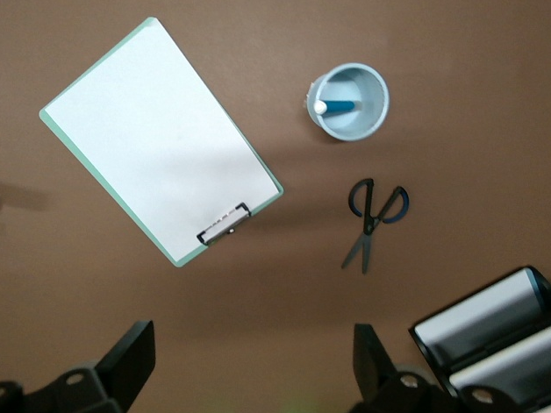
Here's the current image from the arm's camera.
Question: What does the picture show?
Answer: A robot gripper is above a brown surface holding a clipboard with white paper, a light blue cup with a marker in it, a pair of dark scissors, and a black object with pale panels at the lower right.

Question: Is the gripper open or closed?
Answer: It's open.

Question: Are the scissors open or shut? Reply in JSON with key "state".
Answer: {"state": "open"}

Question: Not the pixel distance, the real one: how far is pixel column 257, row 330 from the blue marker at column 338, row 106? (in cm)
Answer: 40.4

